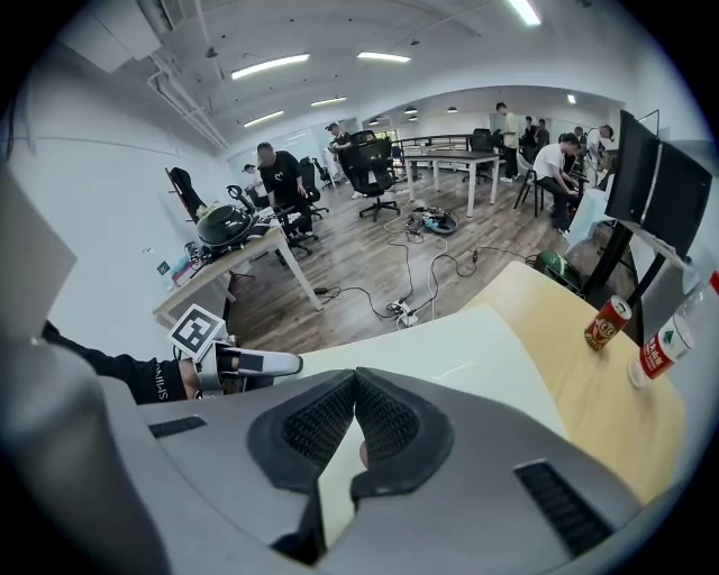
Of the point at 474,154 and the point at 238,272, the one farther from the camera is the point at 238,272.
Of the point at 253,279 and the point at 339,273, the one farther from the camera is the point at 253,279.
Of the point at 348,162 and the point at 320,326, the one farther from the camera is the point at 348,162.
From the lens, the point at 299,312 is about 1.5 meters away.
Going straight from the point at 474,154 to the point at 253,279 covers 3.4 meters.
